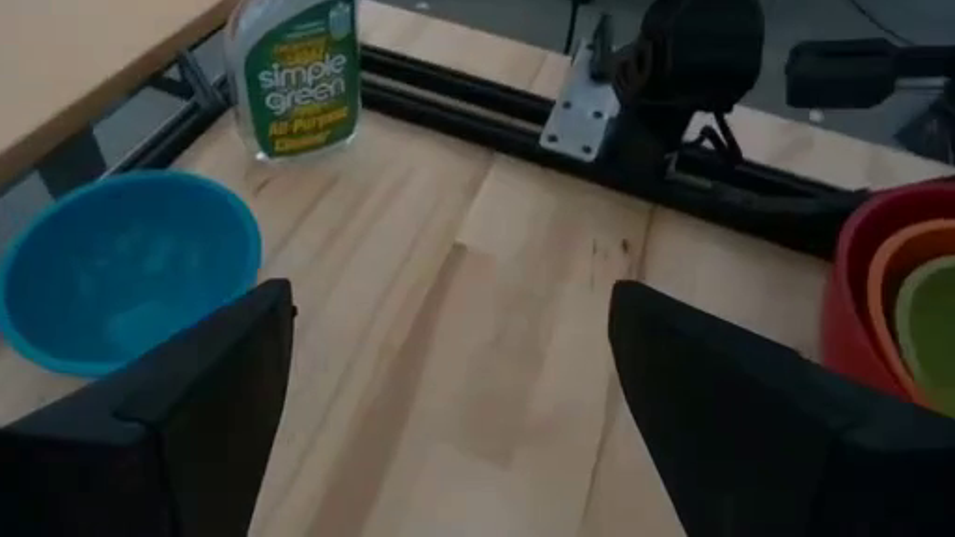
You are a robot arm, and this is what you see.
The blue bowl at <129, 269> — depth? 42 centimeters
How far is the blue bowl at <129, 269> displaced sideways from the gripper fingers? left: 21 centimeters
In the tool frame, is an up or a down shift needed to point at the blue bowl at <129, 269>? down
